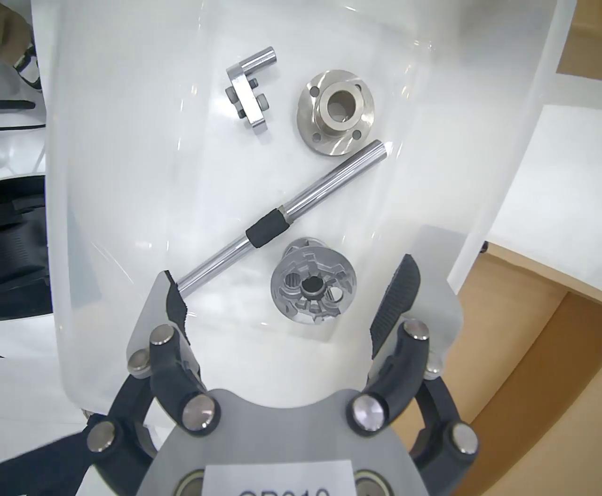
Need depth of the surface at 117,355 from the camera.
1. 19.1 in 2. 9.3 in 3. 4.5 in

2. 9.3 in

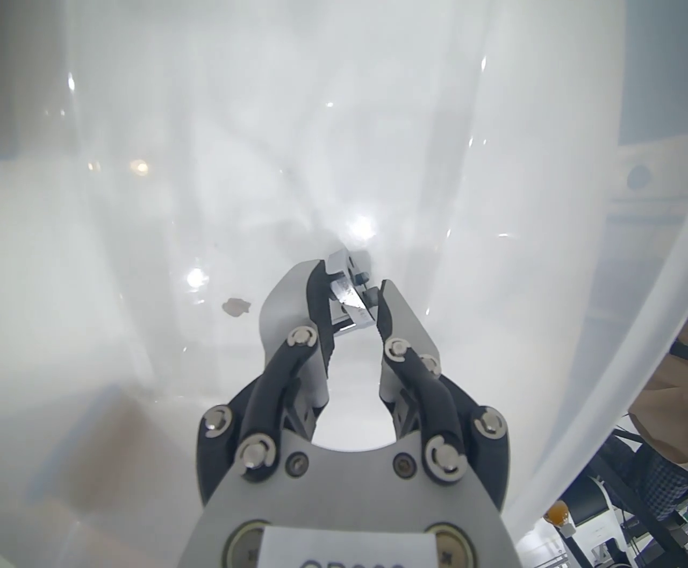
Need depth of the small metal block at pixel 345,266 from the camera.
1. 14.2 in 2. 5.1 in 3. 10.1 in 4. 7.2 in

2. 5.1 in

